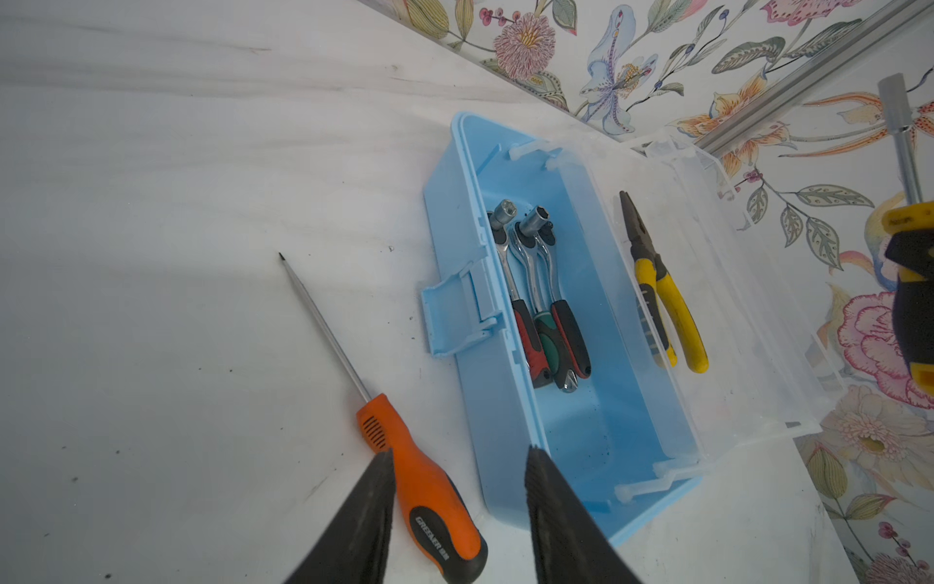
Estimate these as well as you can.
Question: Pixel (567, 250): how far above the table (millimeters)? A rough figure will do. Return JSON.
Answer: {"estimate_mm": 28}

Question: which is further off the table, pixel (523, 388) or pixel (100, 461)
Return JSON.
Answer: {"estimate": "pixel (523, 388)"}

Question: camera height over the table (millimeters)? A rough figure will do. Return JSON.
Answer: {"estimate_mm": 206}

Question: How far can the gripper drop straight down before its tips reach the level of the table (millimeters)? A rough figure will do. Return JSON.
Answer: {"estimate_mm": 114}

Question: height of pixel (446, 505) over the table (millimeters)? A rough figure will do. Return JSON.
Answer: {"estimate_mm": 31}

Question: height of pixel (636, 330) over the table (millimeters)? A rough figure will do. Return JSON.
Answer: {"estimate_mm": 80}

